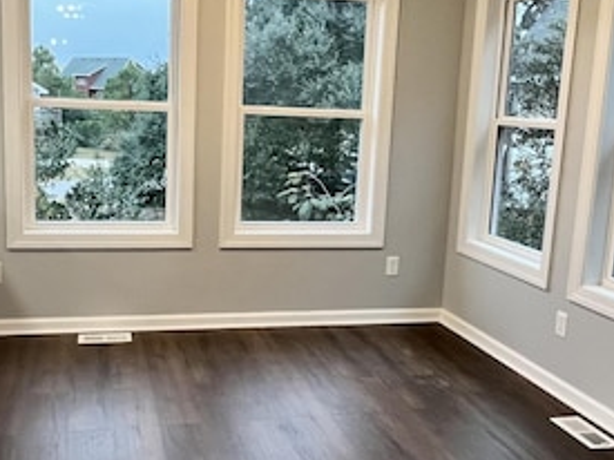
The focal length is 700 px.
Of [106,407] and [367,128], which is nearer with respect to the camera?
[106,407]

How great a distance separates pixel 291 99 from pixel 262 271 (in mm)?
1079

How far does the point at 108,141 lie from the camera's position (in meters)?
4.10

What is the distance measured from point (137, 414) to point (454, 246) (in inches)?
92.9

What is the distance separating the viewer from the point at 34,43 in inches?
153

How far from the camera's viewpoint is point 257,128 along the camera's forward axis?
14.0 feet

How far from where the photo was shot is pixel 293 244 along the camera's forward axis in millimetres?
4379

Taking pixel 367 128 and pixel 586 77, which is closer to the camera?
pixel 586 77

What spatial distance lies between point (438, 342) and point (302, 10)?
2168 millimetres

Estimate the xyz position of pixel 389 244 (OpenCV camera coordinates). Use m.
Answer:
(0.52, 0.09, 4.53)

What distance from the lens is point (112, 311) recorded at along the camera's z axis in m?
4.16

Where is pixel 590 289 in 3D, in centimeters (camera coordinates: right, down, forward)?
(132, 28, 334)

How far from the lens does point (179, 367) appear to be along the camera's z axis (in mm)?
3620

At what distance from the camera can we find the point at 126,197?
13.8 ft

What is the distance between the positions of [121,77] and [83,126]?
14.3 inches

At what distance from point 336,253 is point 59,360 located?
1.79m

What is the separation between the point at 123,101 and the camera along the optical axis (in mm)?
4037

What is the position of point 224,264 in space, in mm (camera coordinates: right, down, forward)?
(-516, 215, 4299)

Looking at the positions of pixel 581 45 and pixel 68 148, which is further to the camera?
pixel 68 148

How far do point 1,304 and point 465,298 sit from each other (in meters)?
2.79

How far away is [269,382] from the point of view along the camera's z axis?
350 cm
